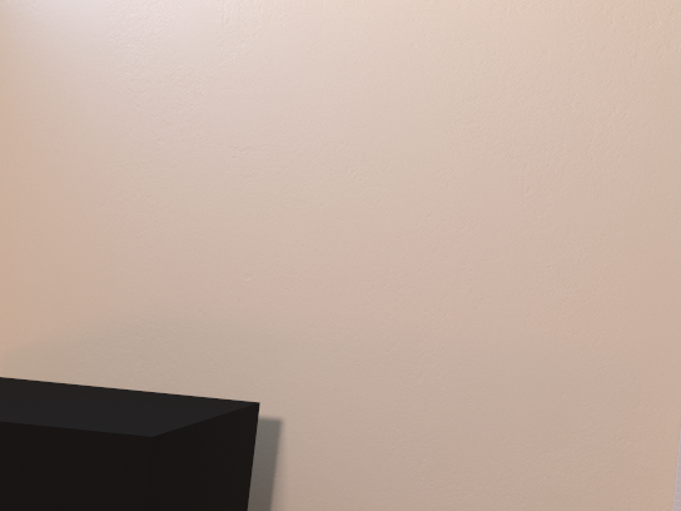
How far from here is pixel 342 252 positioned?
9.44ft

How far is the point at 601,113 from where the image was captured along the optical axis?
2815mm

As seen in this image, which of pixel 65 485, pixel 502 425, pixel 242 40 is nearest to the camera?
pixel 65 485

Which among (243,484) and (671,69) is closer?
(243,484)

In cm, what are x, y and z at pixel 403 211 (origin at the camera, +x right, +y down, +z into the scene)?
(16, -11, 286)

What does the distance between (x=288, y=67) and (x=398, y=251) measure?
57cm

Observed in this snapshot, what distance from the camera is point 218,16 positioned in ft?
9.80

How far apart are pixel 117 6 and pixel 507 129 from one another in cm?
110

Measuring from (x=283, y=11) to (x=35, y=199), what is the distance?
32.6 inches

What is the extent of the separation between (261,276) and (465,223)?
55 centimetres

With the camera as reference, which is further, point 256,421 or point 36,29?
point 36,29

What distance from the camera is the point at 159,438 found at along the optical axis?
1813mm

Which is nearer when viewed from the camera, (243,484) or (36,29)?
(243,484)

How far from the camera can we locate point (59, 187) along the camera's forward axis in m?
3.00

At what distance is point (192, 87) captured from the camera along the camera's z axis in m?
2.97

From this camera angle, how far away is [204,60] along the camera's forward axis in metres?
2.98

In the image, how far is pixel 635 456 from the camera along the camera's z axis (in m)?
2.74

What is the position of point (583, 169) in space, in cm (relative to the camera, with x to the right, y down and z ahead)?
(62, -22, 281)

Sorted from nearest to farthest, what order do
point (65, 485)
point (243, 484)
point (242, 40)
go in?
point (65, 485), point (243, 484), point (242, 40)

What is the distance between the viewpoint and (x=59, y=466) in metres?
1.79

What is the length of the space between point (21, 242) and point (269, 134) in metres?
0.72

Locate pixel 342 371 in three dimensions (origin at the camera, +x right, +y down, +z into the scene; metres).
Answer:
(0.01, 0.30, 2.86)

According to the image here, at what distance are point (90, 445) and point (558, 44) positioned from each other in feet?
5.47
